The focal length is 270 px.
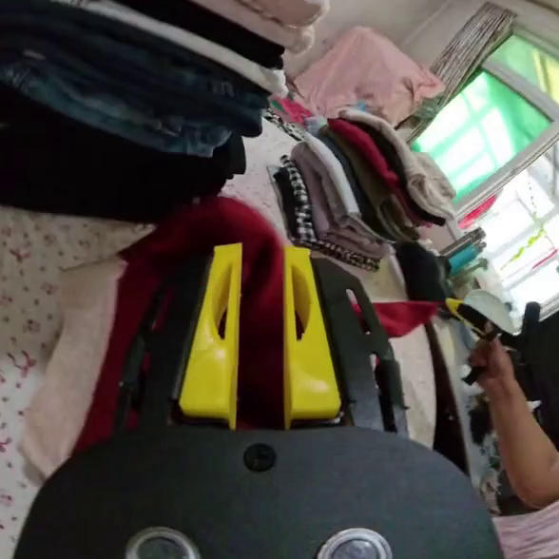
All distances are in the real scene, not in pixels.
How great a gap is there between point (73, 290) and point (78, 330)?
0.048m

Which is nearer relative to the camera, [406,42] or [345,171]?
[345,171]

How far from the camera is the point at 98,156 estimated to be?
0.224m

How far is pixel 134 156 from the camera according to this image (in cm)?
24.6

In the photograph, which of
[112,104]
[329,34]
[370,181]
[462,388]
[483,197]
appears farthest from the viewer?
[329,34]

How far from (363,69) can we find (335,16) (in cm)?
62.3

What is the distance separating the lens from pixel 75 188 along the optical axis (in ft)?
0.791

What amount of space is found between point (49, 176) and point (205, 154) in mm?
188

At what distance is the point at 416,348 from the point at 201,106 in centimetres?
74.1

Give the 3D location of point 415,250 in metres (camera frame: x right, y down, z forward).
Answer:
(0.466, -0.090, 0.845)

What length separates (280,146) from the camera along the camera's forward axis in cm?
75.0

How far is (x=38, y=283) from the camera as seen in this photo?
0.216 metres

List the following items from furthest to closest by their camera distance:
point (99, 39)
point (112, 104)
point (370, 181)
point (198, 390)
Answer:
point (370, 181) → point (112, 104) → point (99, 39) → point (198, 390)

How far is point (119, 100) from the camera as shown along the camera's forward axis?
0.627 feet

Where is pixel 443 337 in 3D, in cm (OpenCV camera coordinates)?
(53.5, 20.0, 77.9)

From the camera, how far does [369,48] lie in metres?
1.357

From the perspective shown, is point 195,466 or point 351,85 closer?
point 195,466

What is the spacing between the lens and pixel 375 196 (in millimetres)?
474

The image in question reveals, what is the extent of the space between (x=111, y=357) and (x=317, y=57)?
2.448 metres

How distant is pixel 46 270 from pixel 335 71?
210.6cm

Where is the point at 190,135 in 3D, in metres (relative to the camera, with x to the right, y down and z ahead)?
(-0.101, -0.163, 0.265)

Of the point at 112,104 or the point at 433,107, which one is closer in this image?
the point at 112,104

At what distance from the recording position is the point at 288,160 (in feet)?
2.044
